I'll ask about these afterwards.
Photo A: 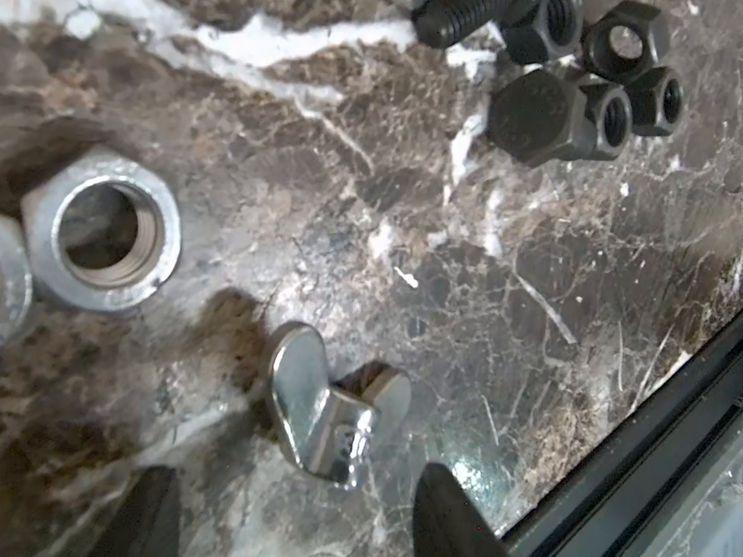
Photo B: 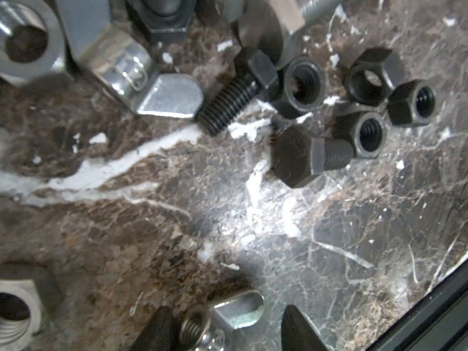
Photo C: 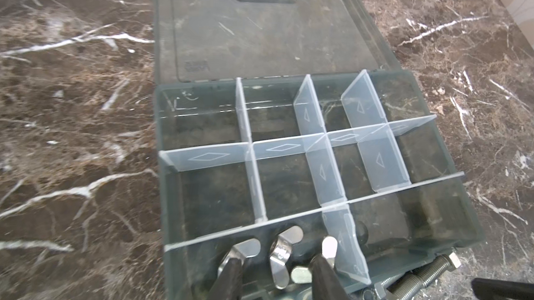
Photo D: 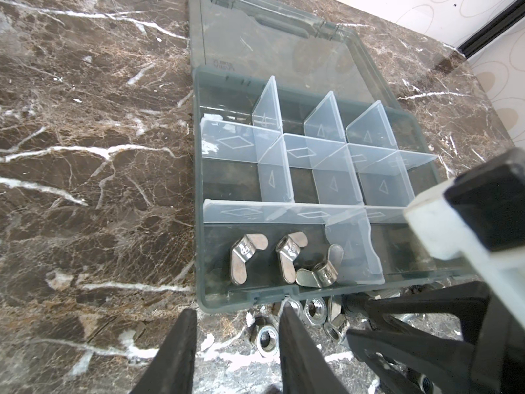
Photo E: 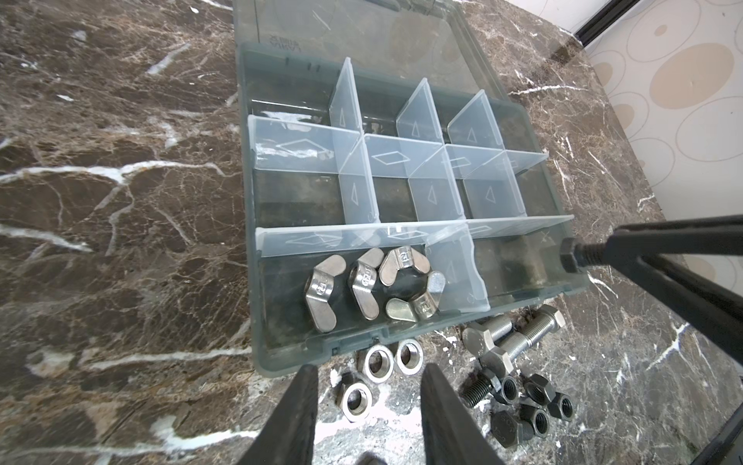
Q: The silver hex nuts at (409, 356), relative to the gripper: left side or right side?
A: right
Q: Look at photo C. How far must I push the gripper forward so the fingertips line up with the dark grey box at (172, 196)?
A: 9 centimetres
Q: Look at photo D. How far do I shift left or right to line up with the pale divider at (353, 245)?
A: right 11 centimetres
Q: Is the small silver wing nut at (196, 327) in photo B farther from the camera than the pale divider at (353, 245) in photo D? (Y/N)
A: N
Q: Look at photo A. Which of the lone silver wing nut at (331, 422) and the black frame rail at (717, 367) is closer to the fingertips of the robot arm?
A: the lone silver wing nut
